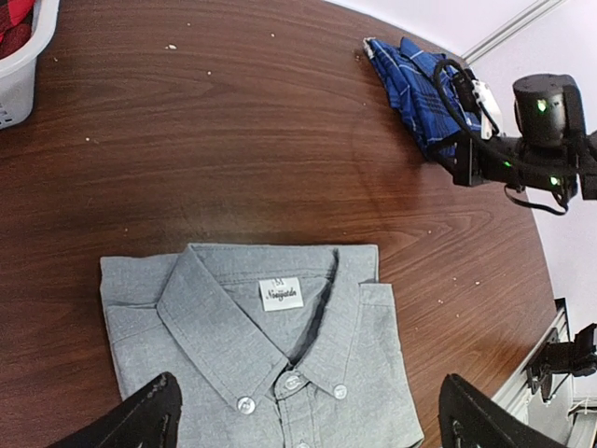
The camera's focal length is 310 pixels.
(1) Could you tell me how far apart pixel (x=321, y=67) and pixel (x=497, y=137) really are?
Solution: Going straight from pixel (x=321, y=67) to pixel (x=497, y=137) covers 242 mm.
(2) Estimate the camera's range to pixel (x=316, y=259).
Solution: Pixel (x=316, y=259) is at a depth of 258 mm.
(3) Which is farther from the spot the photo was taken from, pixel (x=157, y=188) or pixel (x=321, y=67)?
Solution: Of pixel (x=157, y=188) and pixel (x=321, y=67), the camera is farther from pixel (x=321, y=67).
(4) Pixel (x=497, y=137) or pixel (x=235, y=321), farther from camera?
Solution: Between pixel (x=497, y=137) and pixel (x=235, y=321), the one lying at greater depth is pixel (x=497, y=137).
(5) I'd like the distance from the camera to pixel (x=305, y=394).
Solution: The distance from the camera to pixel (x=305, y=394) is 213 mm.
